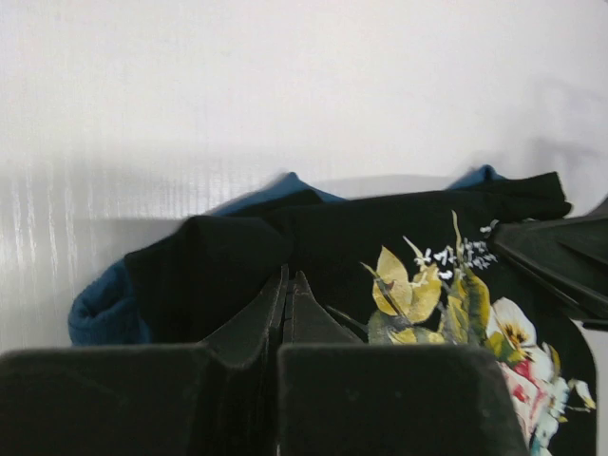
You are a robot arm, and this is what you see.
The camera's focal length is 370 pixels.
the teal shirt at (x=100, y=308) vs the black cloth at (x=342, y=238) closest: The teal shirt
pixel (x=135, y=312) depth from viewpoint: 13 cm
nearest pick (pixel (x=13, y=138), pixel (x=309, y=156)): Pixel (x=13, y=138)
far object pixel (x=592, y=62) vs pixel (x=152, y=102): Pixel (x=592, y=62)
